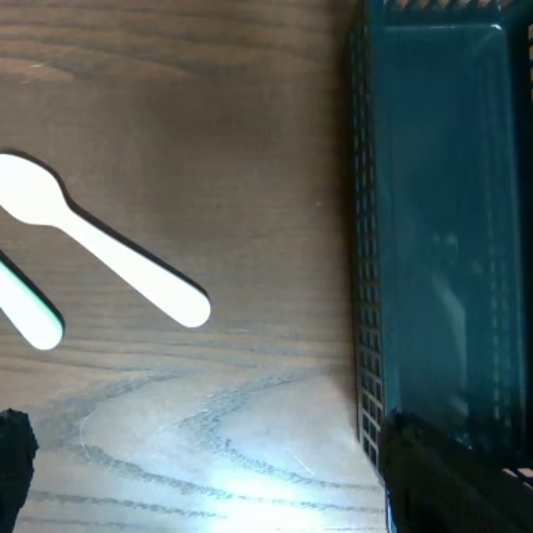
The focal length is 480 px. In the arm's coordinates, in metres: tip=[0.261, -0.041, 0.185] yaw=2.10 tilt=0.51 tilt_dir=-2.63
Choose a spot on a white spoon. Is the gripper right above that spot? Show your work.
White spoon: pixel (22, 185)
Where the gripper would land: (197, 339)
Gap right in the image ~ -0.107 m
Gap up in the image ~ 0.093 m
Image right, in the arm's axes = (cos(yaw), sin(yaw)) = (cos(2.10), sin(2.10)) = (-0.505, 0.863)
Image up, in the arm's axes = (-sin(yaw), cos(yaw)) = (-0.863, -0.505)
Move = gap right * image right + gap up * image up = -0.107 * (-0.505, 0.863) + 0.093 * (-0.863, -0.505) = (-0.026, -0.139) m
New position = tip + move = (0.261, -0.041) + (-0.026, -0.139) = (0.235, -0.180) m
Distance to move = sqrt((-0.026)**2 + (-0.139)**2) = 0.141 m
Lined up (within 0.02 m)? 0.141 >= 0.02, so no
